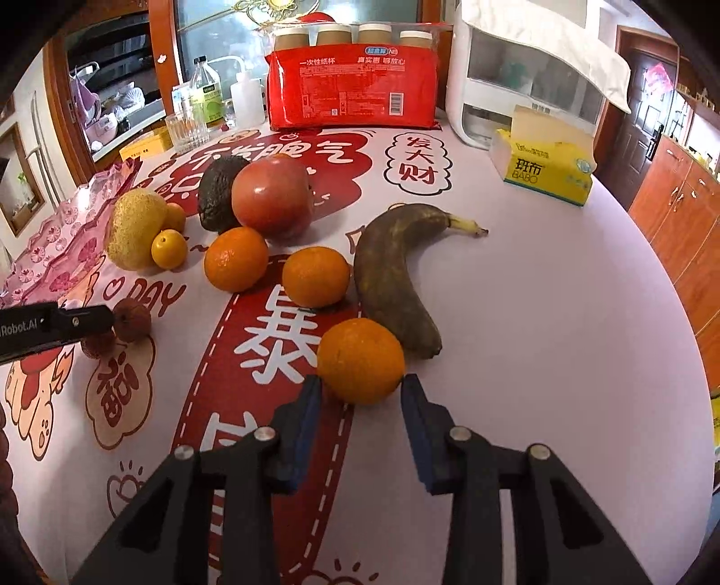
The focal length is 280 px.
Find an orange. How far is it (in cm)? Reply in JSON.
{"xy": [361, 360], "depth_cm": 10.9}
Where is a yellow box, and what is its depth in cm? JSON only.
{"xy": [546, 155], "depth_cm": 24.6}
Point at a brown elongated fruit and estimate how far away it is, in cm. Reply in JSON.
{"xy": [386, 291], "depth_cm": 14.6}
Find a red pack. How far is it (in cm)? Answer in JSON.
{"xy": [326, 84], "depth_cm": 32.4}
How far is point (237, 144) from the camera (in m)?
0.38
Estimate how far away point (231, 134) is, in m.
0.42
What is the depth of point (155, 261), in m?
0.17
